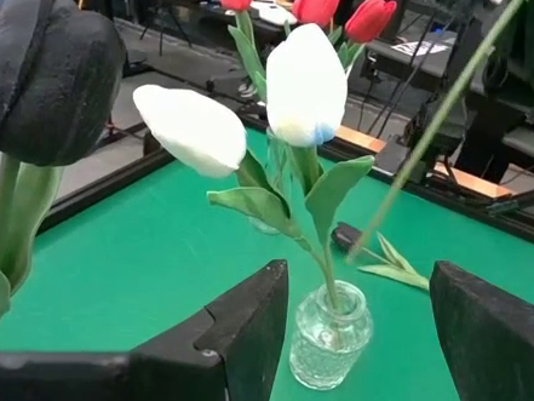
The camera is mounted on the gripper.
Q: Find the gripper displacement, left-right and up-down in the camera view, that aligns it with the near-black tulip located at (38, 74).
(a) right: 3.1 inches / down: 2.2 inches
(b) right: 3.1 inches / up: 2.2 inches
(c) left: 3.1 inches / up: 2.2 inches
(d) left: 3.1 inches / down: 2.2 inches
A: (c) left: 3.1 inches / up: 2.2 inches
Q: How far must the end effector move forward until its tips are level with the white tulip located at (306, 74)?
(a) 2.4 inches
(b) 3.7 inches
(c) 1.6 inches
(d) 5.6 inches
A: (a) 2.4 inches
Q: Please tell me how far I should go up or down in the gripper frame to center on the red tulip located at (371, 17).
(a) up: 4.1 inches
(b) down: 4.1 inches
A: (a) up: 4.1 inches
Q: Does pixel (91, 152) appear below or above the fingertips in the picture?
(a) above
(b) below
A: (a) above
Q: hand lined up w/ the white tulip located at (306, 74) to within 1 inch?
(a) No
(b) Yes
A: (a) No
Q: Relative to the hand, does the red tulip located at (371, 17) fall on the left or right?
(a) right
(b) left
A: (a) right
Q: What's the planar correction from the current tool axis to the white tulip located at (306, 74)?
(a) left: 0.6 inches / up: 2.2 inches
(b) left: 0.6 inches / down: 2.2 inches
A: (a) left: 0.6 inches / up: 2.2 inches
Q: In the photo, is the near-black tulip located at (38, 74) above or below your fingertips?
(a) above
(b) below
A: (a) above
